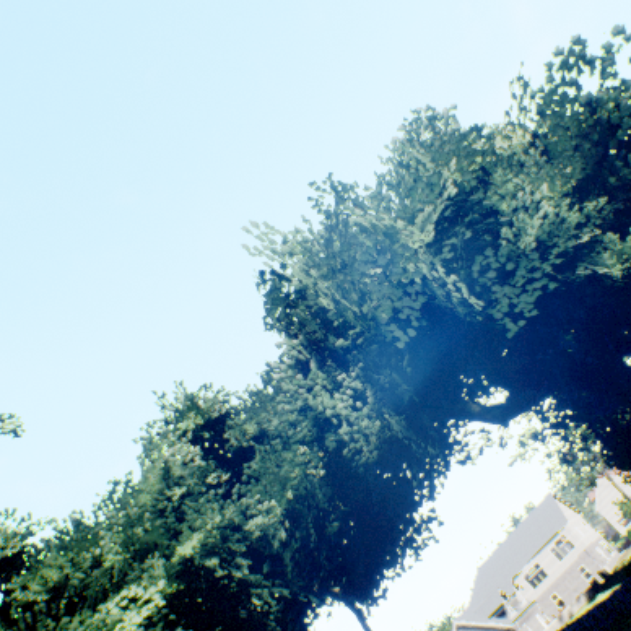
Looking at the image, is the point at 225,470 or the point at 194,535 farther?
the point at 225,470

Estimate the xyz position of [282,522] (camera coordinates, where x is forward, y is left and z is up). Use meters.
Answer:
(34.94, 2.00, -13.74)

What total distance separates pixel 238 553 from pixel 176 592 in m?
4.30

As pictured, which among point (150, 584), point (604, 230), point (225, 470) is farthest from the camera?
point (225, 470)

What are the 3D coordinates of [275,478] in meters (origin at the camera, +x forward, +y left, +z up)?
(31.83, 2.21, -9.85)

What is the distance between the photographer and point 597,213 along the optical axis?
1927 cm

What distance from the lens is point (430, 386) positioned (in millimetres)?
23918

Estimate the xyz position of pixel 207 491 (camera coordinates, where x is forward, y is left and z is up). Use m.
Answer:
(43.39, 8.44, -14.28)

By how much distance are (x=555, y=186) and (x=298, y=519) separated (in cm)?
2736

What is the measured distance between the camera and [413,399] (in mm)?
23580

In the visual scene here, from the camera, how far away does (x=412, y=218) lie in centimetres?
1745

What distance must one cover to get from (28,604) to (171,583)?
7.88m

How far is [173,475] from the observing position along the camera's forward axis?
33.9m

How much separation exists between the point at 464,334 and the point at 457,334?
2491mm

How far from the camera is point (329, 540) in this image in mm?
36771

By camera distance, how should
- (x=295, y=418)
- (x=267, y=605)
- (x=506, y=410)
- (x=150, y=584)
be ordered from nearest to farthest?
(x=295, y=418), (x=506, y=410), (x=150, y=584), (x=267, y=605)

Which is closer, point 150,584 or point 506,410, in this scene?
point 506,410

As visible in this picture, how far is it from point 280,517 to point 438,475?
1886 centimetres

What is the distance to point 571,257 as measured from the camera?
16.2m

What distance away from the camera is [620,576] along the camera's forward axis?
49770mm

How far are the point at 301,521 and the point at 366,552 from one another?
7.64 m

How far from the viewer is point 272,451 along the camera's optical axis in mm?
32714

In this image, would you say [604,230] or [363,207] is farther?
[363,207]
